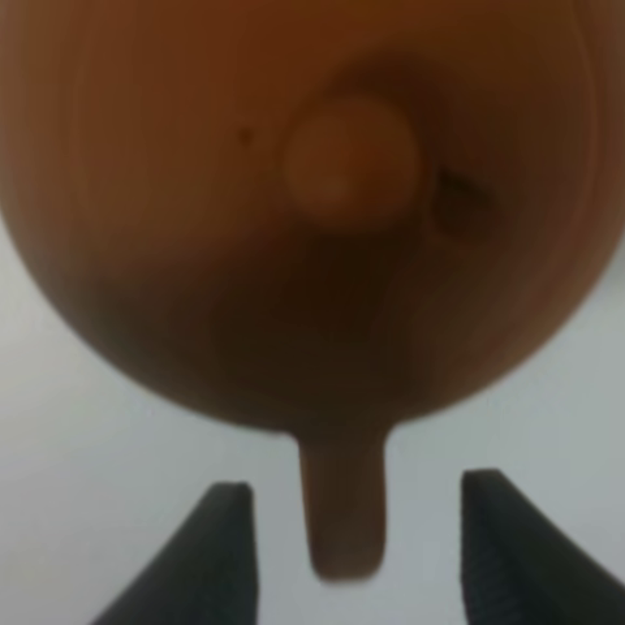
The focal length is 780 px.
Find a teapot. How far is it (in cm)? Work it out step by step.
Position in the image: (320, 194)
Edge pixels: (43, 289), (590, 289)
Size in pixels = 590 - 43 = 547 px
Physical size ≈ 10.7 cm
Depth = focal length · physical size / size in pixels = 780 · 10.7 / 547 = 15.3 cm
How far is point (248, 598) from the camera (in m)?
0.111
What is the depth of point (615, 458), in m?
0.170
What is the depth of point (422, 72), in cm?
13.6
